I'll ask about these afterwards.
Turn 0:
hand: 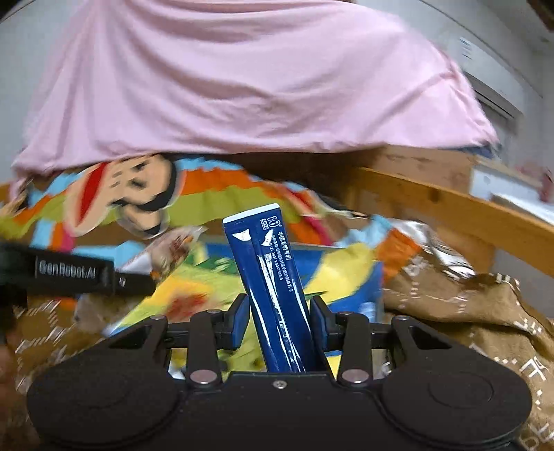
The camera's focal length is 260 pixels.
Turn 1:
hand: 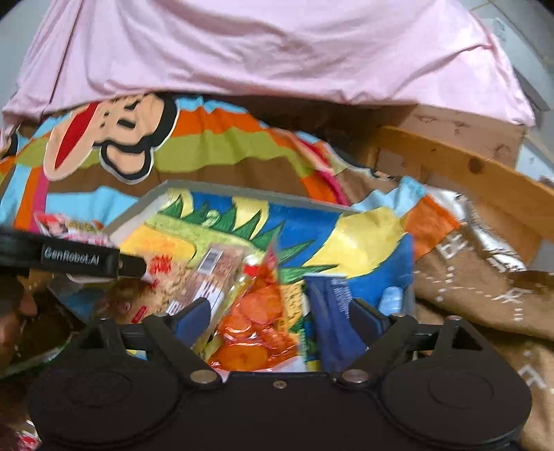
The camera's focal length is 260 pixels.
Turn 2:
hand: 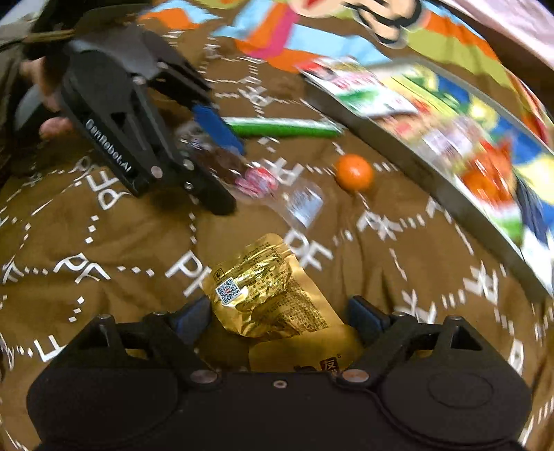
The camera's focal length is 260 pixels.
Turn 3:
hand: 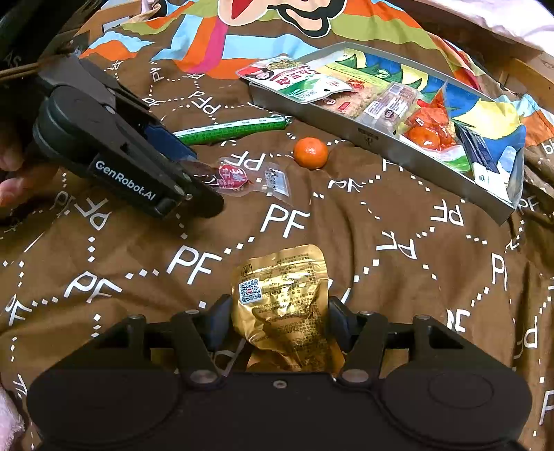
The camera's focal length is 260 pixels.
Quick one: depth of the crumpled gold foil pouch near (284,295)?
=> 126 mm
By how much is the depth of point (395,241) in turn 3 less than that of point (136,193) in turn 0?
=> 335 mm
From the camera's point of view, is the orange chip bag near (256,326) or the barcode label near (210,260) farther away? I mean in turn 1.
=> The barcode label
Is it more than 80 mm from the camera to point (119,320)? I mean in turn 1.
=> Yes
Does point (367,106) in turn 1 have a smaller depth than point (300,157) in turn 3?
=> No
